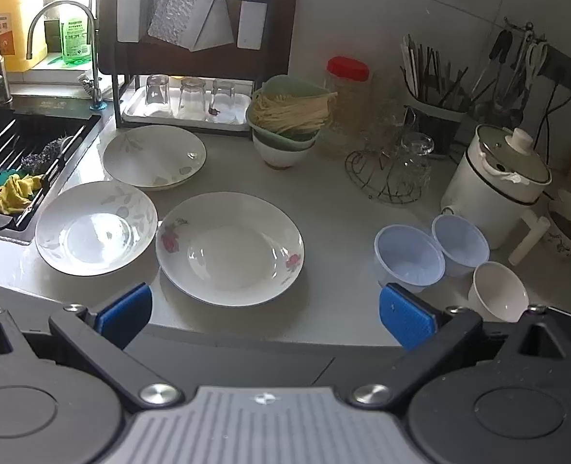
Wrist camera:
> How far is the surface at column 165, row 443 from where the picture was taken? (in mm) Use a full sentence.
The surface at column 165, row 443 has a depth from the camera of 48 mm.
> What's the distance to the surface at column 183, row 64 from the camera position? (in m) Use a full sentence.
The surface at column 183, row 64 lies at roughly 0.648 m from the camera.
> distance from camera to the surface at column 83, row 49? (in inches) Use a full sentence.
Seen from the camera, the surface at column 83, row 49 lies at a depth of 29.4 in.
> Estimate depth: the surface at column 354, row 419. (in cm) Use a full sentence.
The distance between the lens and the surface at column 354, row 419 is 5.7 cm.
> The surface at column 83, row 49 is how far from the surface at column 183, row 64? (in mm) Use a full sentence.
The straight-line distance between the surface at column 183, row 64 and the surface at column 83, row 49 is 357 mm.
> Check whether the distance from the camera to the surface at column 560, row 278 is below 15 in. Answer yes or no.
No
